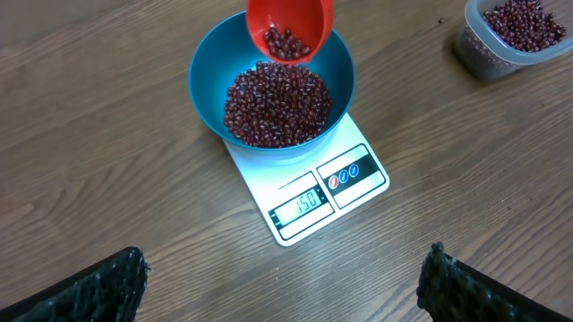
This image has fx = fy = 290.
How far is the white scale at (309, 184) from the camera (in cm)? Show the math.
True span ≈ 15.0 cm
Opposite edges: (253, 196), (362, 137)
Span in the image = √((362 - 253)² + (196 - 137)²) = 124 px
Depth = focal length × true span / span in the image = 290 × 15.0 / 124 = 35.1 cm
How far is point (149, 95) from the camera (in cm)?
40.0
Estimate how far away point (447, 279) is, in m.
0.082
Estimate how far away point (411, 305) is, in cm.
31.9
